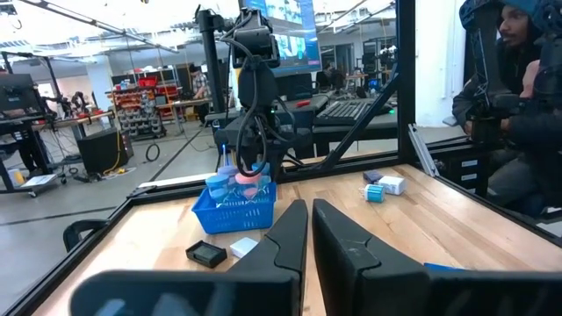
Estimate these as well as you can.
What distance separates the spot at pixel (57, 111) from the camera? Answer in feet.
Answer: Roughly 13.3 feet from the viewpoint.
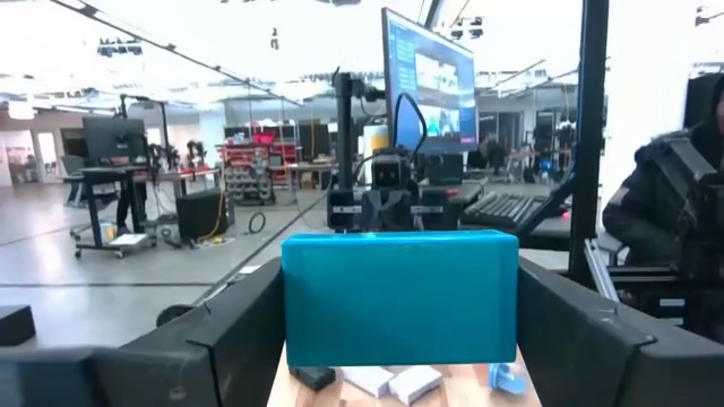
What distance separates the spot at pixel (265, 242) from the camera? Answer in feet.
Answer: Roughly 13.7 feet from the viewpoint.
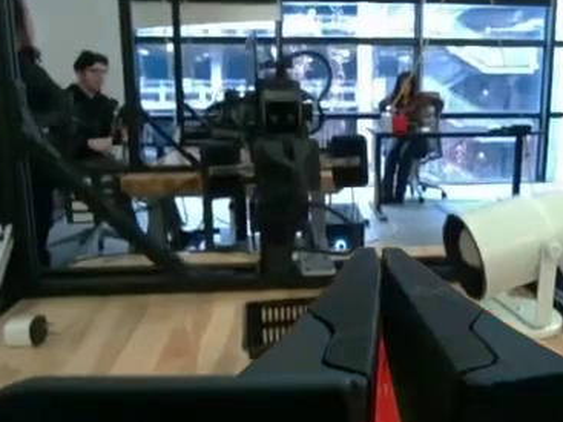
What distance separates the spot at pixel (215, 352) from the camera? Answer in feet.
Answer: Roughly 1.9 feet from the viewpoint.
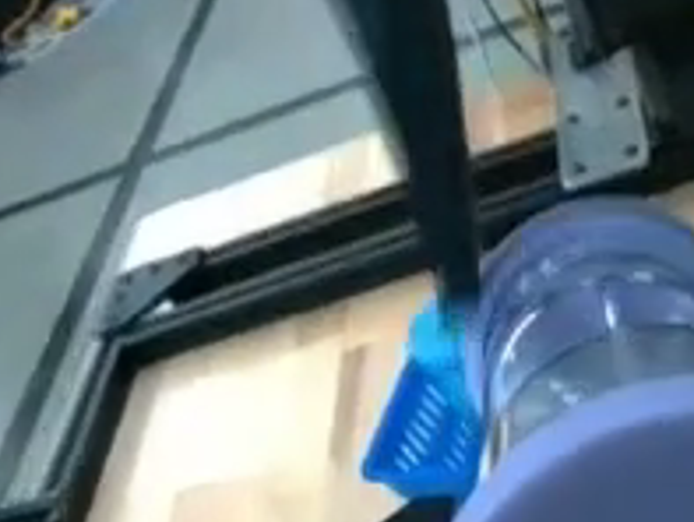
What distance separates the spot at pixel (403, 421) from the camera? Answer in feet.
Answer: Roughly 1.6 feet from the viewpoint.
